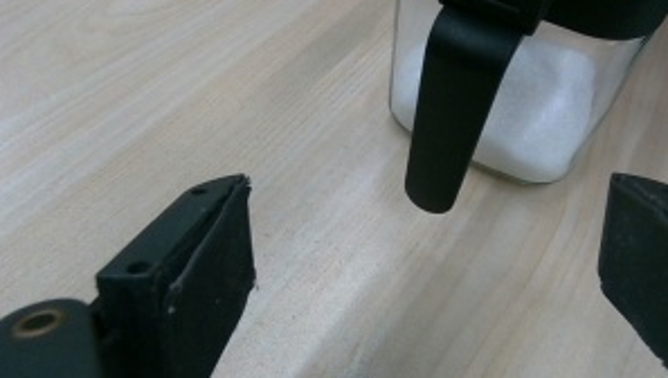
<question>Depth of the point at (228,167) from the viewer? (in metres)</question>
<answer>Estimated at 0.18 metres.</answer>
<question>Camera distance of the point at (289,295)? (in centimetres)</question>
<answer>The point at (289,295) sits about 15 centimetres away.</answer>
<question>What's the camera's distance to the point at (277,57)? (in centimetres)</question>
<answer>Approximately 21 centimetres.</answer>
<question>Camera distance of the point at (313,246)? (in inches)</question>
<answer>Estimated at 6 inches.</answer>
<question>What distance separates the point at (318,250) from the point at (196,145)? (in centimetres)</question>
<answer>~6 centimetres</answer>
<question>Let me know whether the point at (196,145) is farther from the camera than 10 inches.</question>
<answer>No.</answer>
